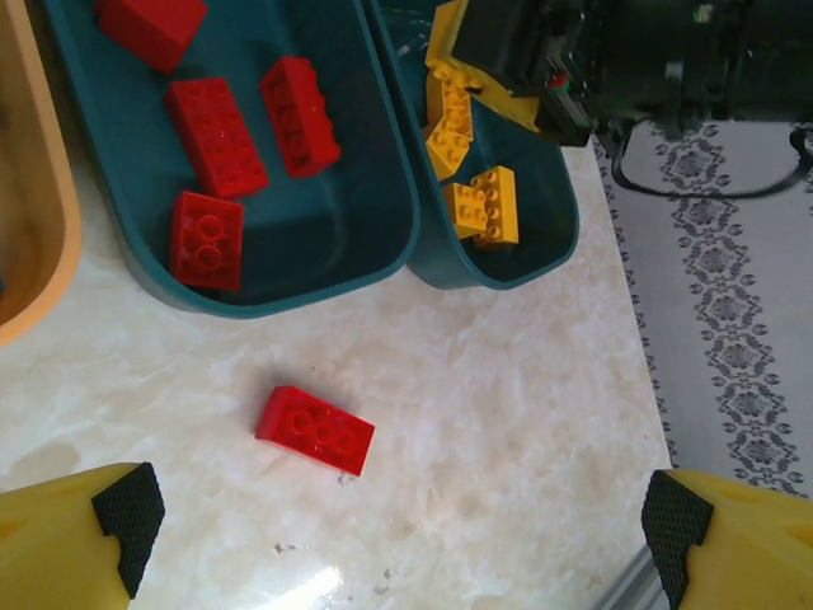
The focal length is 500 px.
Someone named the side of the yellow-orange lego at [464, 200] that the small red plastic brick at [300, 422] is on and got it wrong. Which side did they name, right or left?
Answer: Right.
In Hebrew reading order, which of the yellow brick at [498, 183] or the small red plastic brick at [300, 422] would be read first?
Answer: The yellow brick.
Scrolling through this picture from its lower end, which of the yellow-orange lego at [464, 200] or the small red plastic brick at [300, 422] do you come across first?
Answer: The small red plastic brick.
